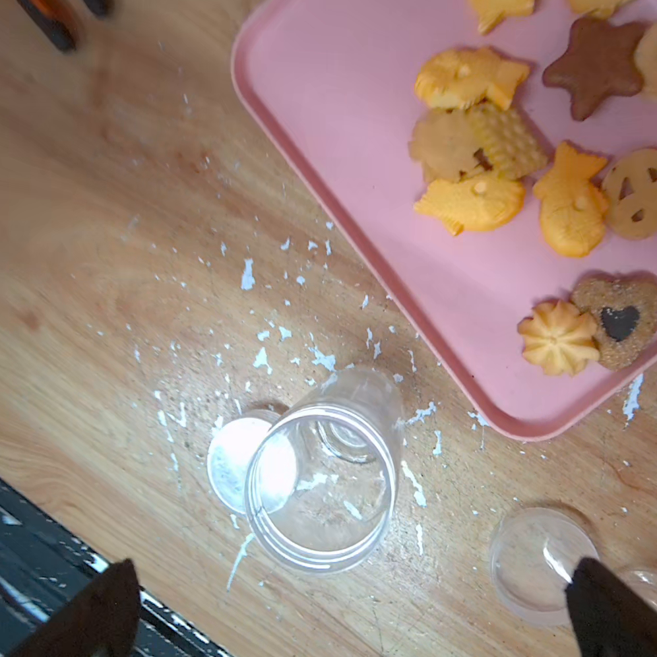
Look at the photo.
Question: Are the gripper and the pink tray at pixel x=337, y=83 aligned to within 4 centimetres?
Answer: no

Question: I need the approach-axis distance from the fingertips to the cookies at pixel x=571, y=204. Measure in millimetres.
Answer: 193

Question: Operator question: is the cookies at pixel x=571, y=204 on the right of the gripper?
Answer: yes

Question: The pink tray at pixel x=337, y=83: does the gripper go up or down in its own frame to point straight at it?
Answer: up

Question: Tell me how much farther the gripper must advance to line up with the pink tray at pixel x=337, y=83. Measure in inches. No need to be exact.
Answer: 10

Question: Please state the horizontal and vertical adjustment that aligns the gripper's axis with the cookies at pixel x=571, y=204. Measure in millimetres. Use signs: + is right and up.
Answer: (121, 36)

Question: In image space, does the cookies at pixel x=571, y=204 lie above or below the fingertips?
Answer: above

